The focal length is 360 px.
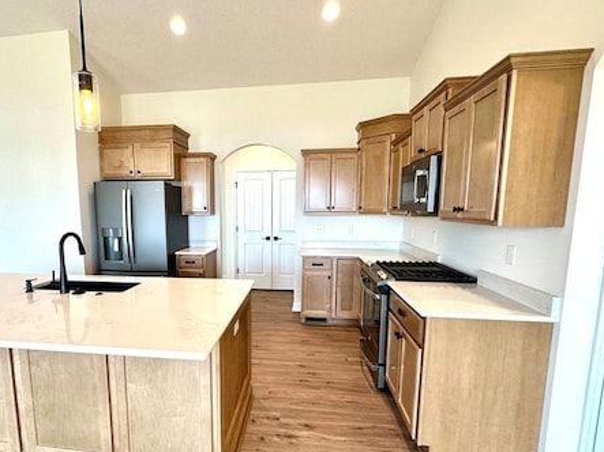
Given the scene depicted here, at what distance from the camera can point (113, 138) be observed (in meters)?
4.25

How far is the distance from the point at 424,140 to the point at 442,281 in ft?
3.87

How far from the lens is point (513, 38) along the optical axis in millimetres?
2591

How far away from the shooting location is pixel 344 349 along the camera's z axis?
375 cm

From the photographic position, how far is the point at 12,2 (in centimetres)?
333

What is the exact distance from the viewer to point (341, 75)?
16.0 ft

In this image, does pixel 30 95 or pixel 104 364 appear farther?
pixel 30 95

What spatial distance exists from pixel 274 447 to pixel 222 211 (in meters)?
3.79

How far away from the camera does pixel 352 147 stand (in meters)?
4.97

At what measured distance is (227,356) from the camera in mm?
1887

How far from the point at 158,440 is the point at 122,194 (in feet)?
10.1

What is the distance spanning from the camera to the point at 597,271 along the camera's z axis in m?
1.95

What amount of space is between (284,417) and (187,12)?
3.92 metres

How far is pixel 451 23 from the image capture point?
358cm

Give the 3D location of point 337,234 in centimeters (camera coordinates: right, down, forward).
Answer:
(44, 15, 510)

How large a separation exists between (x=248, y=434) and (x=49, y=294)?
1.60 m

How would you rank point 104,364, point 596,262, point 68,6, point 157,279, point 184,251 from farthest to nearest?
point 184,251 > point 68,6 > point 157,279 > point 596,262 > point 104,364

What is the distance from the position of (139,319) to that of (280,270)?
15.7 ft

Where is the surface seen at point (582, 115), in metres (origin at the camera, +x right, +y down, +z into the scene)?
(1.30, -0.51, 1.97)

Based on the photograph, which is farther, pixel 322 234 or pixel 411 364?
pixel 322 234

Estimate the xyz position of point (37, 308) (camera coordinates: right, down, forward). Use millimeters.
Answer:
(-1499, 466, 1770)

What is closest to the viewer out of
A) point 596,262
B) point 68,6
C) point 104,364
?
point 104,364
